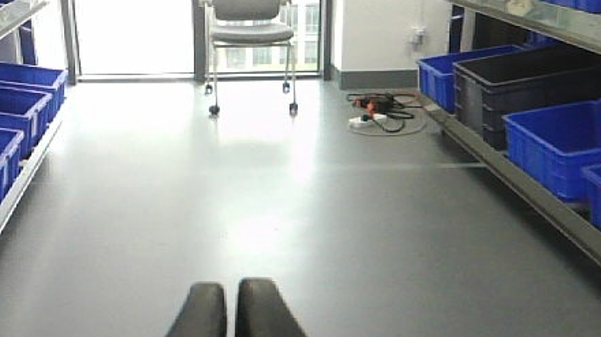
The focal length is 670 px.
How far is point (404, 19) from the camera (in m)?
4.09
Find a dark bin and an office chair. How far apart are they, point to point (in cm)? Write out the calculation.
Dark bin: at (523, 85), depth: about 236.7 cm
Office chair: at (250, 3), depth: about 393.9 cm
Gap across the image: about 112.0 cm
Depth gap = 393.9 - 236.7 = 157.2 cm
Distance = sqrt(gap across the image^2 + depth gap^2) = sqrt(112.0^2 + 157.2^2) = 193.0 cm
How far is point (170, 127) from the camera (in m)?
3.45
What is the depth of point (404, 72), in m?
4.19
